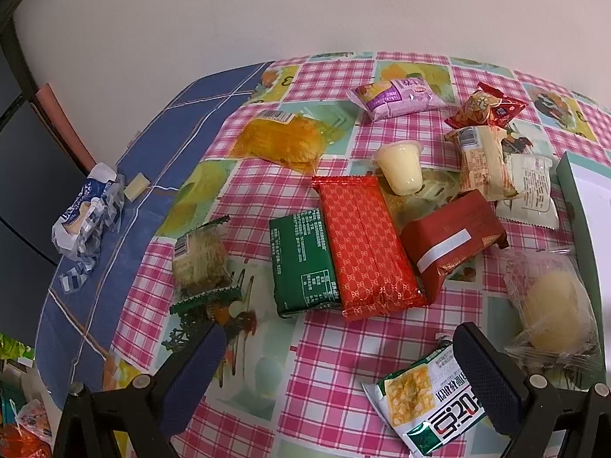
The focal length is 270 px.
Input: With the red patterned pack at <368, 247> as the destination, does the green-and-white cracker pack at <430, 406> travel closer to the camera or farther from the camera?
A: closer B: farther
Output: B
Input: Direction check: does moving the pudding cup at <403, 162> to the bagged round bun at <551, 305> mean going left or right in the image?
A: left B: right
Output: B
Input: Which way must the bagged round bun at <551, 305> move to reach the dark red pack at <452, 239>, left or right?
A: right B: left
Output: B
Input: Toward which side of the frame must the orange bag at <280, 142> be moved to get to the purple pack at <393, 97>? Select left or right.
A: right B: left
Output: A
